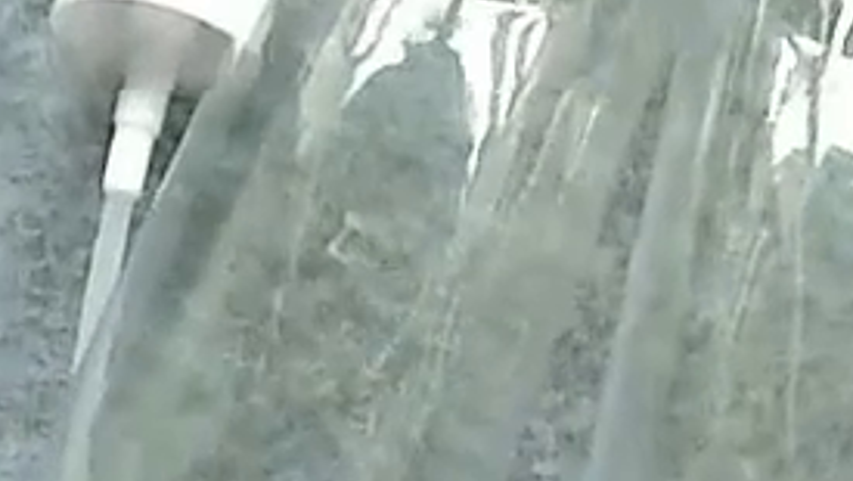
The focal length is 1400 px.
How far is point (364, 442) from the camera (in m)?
0.155
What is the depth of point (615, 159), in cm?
16.5
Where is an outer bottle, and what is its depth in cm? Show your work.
Pixel: (317, 370)
Endpoints: (262, 60), (609, 185)
Span in pixels = √((609 − 262)² + (185 − 60)²) = 369 px
True span ≈ 4.3 cm
Depth = focal length × true span / span in pixels = 1400 × 4.3 / 369 = 16.3 cm
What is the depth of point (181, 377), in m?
0.158
